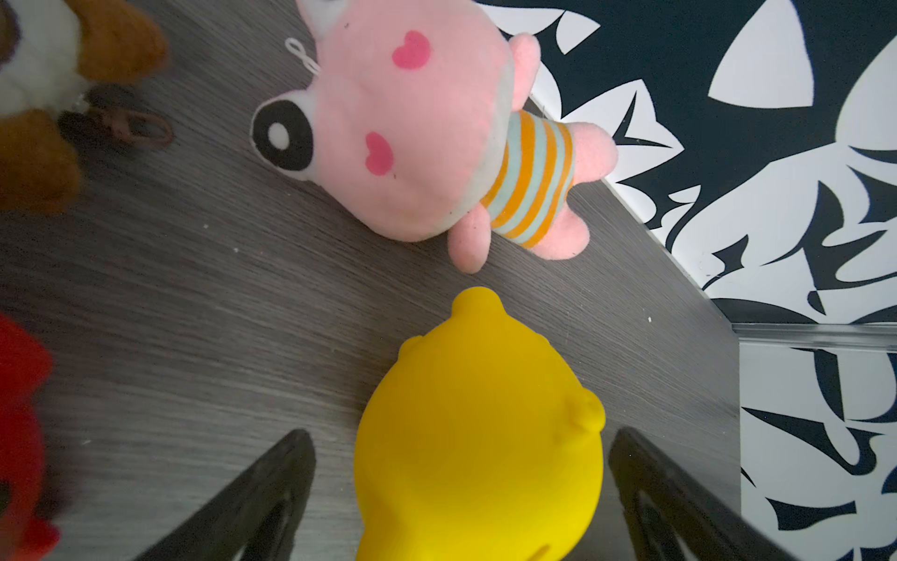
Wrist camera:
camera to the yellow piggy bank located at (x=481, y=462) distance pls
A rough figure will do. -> 11 centimeters
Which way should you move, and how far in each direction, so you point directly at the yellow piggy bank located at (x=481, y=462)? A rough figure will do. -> Right 1 centimeter / down 2 centimeters
